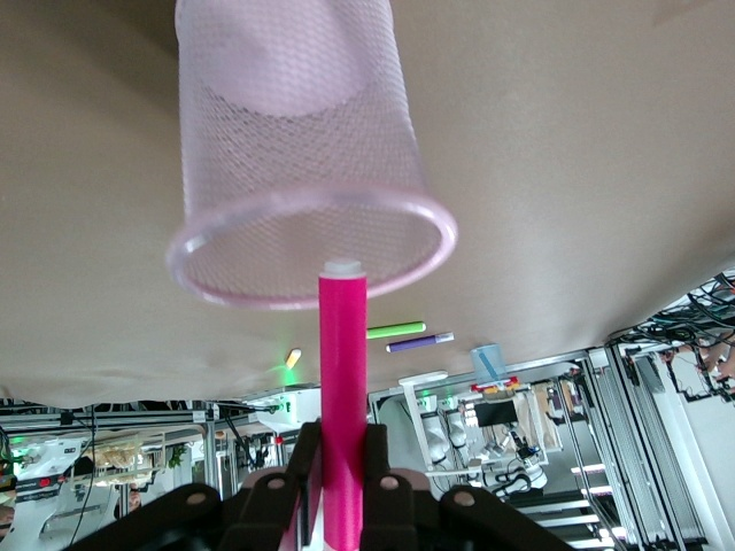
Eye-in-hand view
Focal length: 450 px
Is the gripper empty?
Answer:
No, it isn't.
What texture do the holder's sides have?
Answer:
A fine mesh
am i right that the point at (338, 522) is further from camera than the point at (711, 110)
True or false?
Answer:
False
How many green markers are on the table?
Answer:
There is one green marker.
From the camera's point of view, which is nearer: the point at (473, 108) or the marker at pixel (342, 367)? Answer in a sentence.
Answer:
Of the point at (473, 108) and the marker at pixel (342, 367), nearest the camera position is the marker at pixel (342, 367).
